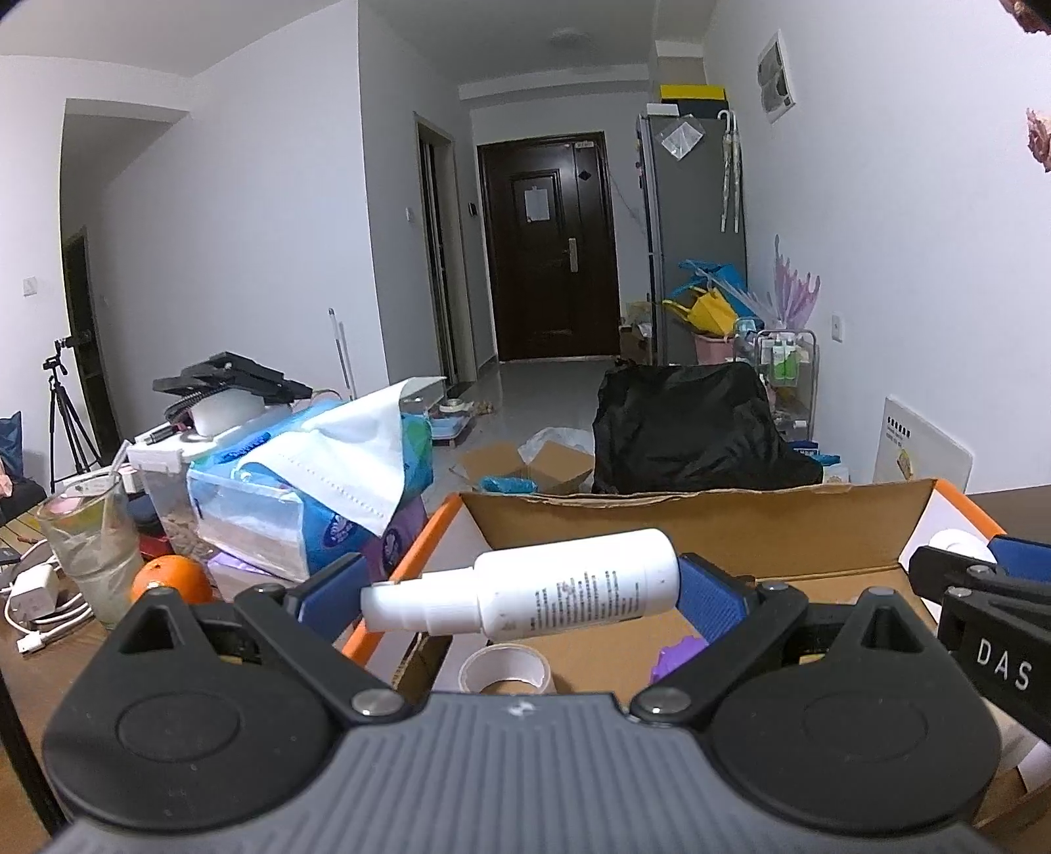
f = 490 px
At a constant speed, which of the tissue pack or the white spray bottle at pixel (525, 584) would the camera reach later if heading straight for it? the tissue pack
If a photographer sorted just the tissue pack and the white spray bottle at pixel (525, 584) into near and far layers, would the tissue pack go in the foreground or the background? the background
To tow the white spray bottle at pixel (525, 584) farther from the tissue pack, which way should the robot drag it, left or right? right
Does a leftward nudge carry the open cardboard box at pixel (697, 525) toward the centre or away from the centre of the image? toward the centre
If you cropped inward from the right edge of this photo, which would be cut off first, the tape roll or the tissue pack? the tape roll
